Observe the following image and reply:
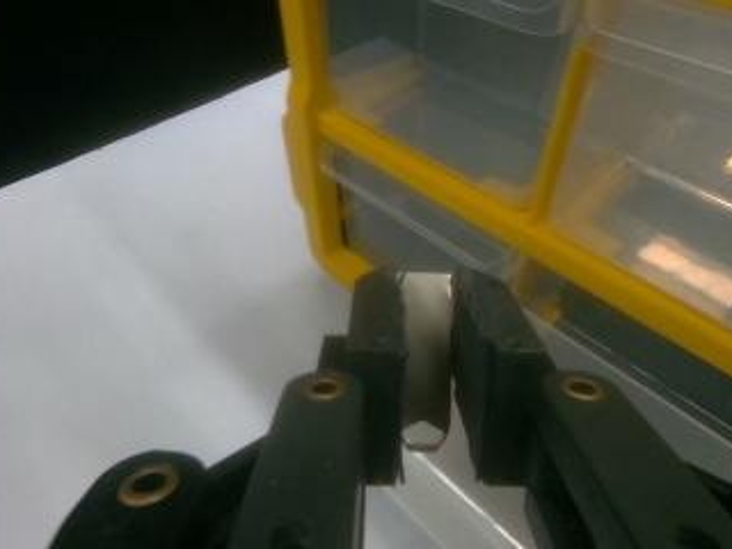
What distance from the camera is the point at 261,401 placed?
0.892 feet

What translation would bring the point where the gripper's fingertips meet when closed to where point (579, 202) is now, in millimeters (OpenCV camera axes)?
(61, -31, 56)

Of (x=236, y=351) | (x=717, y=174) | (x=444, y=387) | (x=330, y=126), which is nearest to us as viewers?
(x=444, y=387)

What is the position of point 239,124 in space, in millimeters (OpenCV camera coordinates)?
(-115, -136, 455)

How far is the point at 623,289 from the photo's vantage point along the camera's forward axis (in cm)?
16.4

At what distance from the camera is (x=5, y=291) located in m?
0.332

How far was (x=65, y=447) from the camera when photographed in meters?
0.259

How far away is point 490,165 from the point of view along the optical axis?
19.0 cm

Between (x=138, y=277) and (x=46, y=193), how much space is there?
0.134 m

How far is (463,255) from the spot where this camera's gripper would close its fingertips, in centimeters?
10.8

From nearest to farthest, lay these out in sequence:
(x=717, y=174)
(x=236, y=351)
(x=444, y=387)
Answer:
(x=444, y=387)
(x=717, y=174)
(x=236, y=351)

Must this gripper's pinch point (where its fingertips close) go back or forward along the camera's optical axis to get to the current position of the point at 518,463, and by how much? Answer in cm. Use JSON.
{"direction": "back", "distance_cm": 3.7}

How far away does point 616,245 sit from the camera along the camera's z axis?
165 mm

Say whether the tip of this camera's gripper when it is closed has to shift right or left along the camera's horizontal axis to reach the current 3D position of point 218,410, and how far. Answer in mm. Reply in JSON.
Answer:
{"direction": "left", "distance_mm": 91}

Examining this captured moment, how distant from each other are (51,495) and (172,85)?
35.7 cm

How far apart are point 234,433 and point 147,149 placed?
0.283m

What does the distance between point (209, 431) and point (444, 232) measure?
160 mm

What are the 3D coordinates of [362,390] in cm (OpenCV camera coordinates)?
(0.0, 1.6, 6.8)

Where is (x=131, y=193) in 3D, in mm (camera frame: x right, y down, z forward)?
(-183, -64, 394)

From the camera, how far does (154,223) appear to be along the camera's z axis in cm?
37.1

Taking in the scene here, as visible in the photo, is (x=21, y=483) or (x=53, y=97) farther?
(x=53, y=97)

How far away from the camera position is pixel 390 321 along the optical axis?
0.261 ft

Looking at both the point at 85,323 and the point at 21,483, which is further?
the point at 85,323

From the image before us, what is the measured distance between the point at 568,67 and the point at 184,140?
14.60 inches

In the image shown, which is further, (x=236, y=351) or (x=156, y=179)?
(x=156, y=179)

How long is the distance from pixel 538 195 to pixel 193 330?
22.0 centimetres

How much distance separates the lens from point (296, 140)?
25.8 cm
